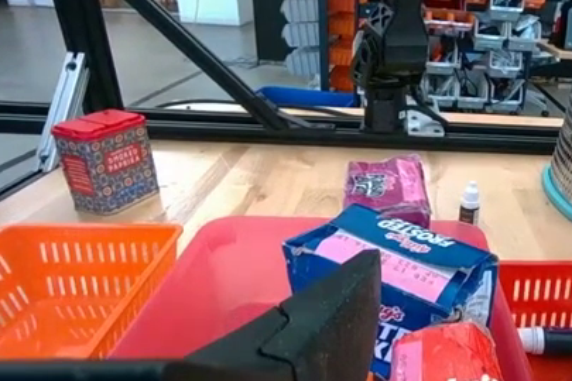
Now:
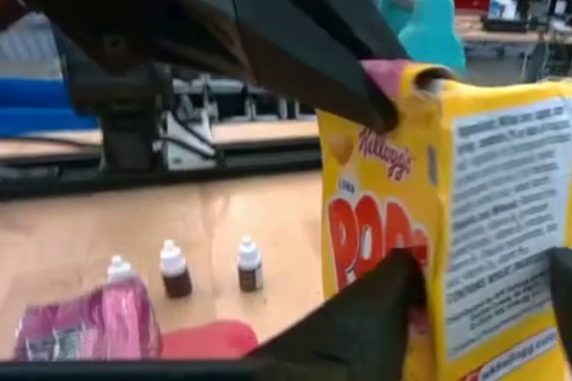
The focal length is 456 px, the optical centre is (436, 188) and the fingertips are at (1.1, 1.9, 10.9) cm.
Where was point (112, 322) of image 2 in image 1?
[403, 176]
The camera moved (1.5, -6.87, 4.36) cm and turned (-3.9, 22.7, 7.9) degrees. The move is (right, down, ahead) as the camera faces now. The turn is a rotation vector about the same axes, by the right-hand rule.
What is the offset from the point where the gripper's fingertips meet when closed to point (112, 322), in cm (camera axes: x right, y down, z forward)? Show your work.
In image 1: (403, 176)
Lens distortion: small
Corrected for the turn = (403, 176) rotated by (3.9, -22.7, -7.9) degrees = (201, 160)
Disparity in y = 160 - 322 = -162 px
Pixels from centre = 160 - 188 = -28 px
Depth = (focal length * move down - pixels from centre * move ahead) / disparity = (456 * (-6.87) - (-28) * 4.36) / (-162) = (-3132.72 - (-122.08)) / (-162) = -3010.64 / (-162) = 18.6 cm
Right of the camera: about -13.4 cm
Down from the camera: about 5.5 cm
Offset = (right, down, depth) - fingertips = (-13.4, 5.5, 18.6) - (1.1, 1.9, 10.9) = (-14.5, 3.6, 7.7) cm
Between the fingers? no
